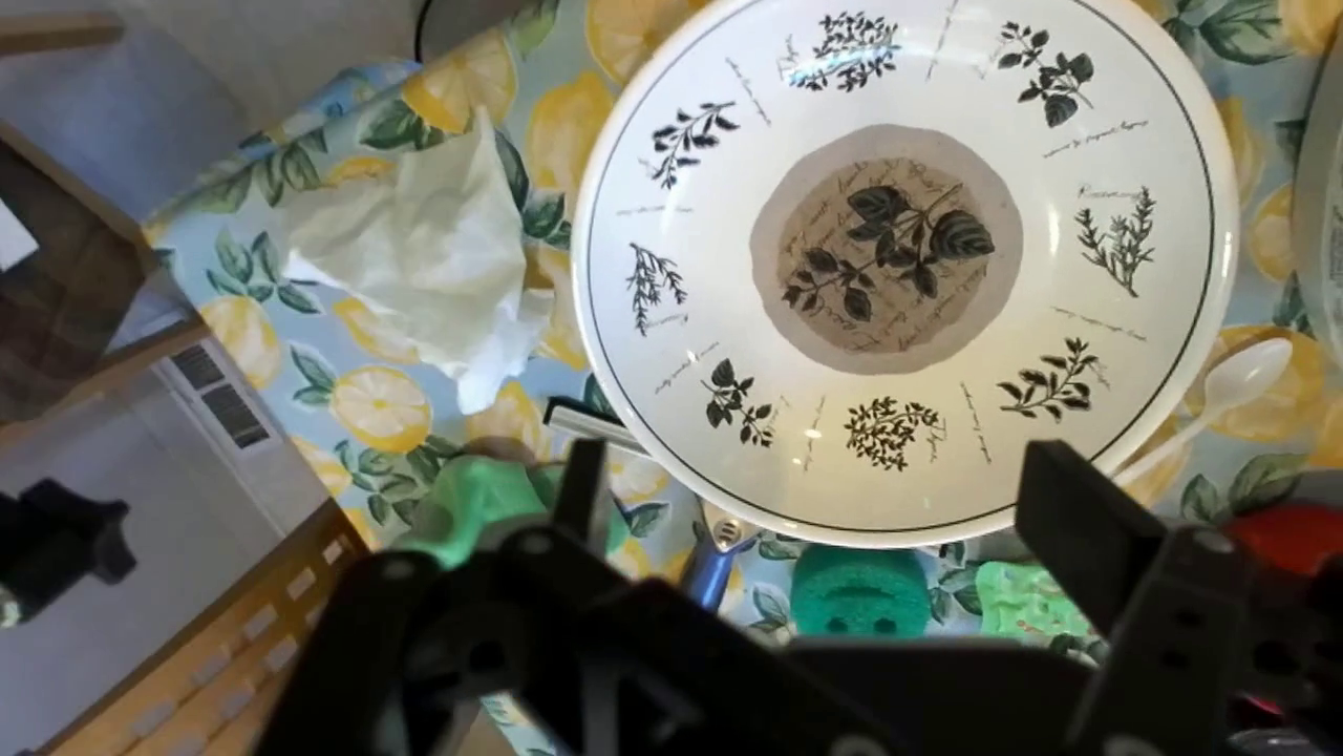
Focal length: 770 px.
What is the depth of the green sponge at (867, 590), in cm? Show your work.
Actual size ≈ 9.4 cm
Opposite edges: (790, 589), (929, 592)
Apparent size = √((929 - 790)² + (592 - 589)²) = 139 px
Depth = focal length × actual size / apparent size = 770 × 9.4 / 139 = 52.1 cm
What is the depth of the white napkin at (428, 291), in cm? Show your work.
Actual size ≈ 16.2 cm
Opposite edges: (377, 175), (481, 411)
Apparent size = √((481 - 377)² + (411 - 175)²) = 258 px
Depth = focal length × actual size / apparent size = 770 × 16.2 / 258 = 48.3 cm
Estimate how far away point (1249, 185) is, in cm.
40.7
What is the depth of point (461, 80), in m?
0.453
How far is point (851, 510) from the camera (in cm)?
48.1
